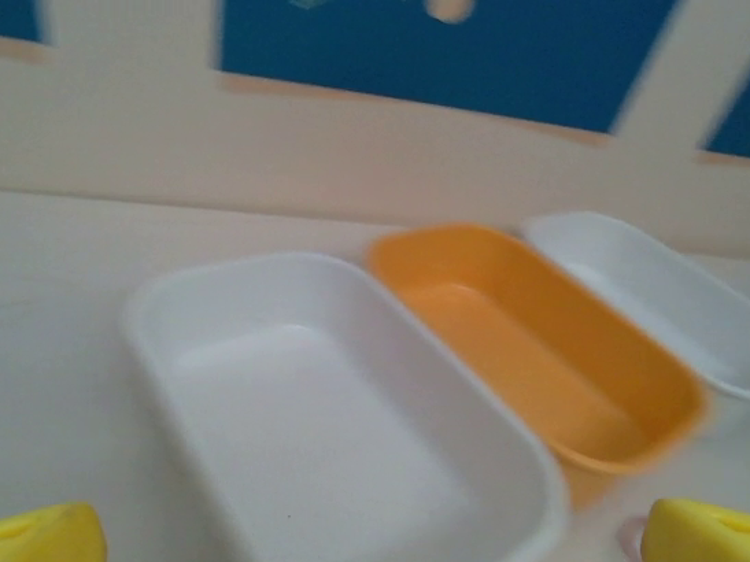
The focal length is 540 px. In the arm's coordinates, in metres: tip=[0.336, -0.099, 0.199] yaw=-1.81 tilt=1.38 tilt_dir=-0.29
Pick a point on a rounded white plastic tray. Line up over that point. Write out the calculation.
Rounded white plastic tray: at (381, 496)
Spot straight below the gripper: below the picture
Offset right in the picture ~ 0.051 m
Offset up in the picture ~ 0.138 m
Picture right, in the arm's axes = (cos(yaw), sin(yaw)) = (cos(-1.81), sin(-1.81)) = (-0.237, -0.972)
Picture up, in the arm's axes = (-sin(yaw), cos(yaw)) = (0.972, -0.237)
Move = offset right * picture right + offset up * picture up = 0.051 * (-0.237, -0.972) + 0.138 * (0.972, -0.237) = (0.122, -0.082) m
Goal = tip + move = (0.336, -0.099) + (0.122, -0.082) = (0.458, -0.181) m
Distance to move = sqrt(0.122**2 + (-0.082)**2) = 0.147 m
Already lined up (within 0.02 m)? 0.147 >= 0.02, so no
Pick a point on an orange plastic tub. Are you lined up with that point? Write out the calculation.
Orange plastic tub: at (610, 400)
Spot straight below the gripper: below the picture
Offset right in the picture ~ 0.234 m
Offset up in the picture ~ 0.247 m
Picture right, in the arm's axes = (cos(yaw), sin(yaw)) = (cos(-1.81), sin(-1.81)) = (-0.237, -0.972)
Picture up, in the arm's axes = (-sin(yaw), cos(yaw)) = (0.972, -0.237)
Move = offset right * picture right + offset up * picture up = 0.234 * (-0.237, -0.972) + 0.247 * (0.972, -0.237) = (0.185, -0.286) m
Goal = tip + move = (0.336, -0.099) + (0.185, -0.286) = (0.521, -0.385) m
Distance to move = sqrt(0.185**2 + (-0.286)**2) = 0.341 m
Lined up (within 0.02 m)? 0.341 >= 0.02, so no
